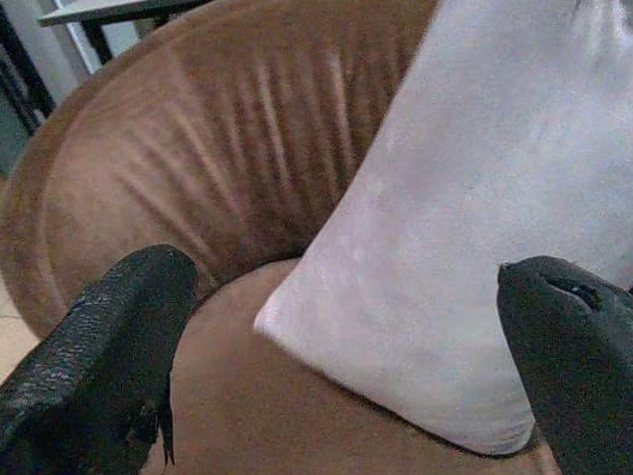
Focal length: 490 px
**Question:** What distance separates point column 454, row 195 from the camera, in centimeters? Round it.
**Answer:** 35 centimeters.

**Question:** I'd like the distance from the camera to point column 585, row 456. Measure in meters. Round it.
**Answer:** 0.07 meters.

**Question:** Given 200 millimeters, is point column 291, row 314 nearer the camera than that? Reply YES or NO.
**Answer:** NO.

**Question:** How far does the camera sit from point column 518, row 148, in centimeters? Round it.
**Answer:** 32 centimeters.

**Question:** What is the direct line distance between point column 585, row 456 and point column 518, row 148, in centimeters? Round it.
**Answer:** 28 centimeters.

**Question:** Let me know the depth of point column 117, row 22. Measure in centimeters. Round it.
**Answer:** 86 centimeters.

